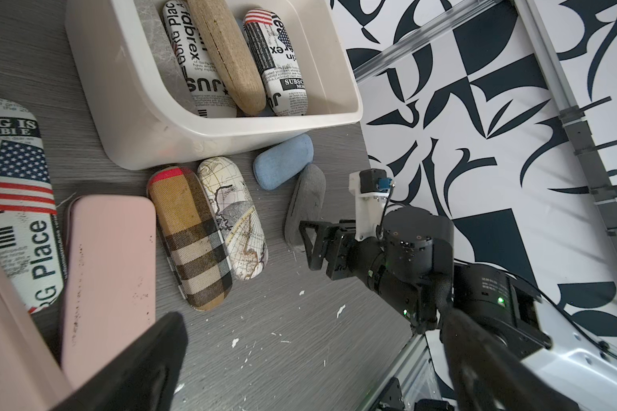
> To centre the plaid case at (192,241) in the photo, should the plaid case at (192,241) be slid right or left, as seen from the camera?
Right
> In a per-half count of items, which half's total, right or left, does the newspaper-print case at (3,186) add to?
Left
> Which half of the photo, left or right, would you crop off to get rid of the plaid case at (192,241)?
Left
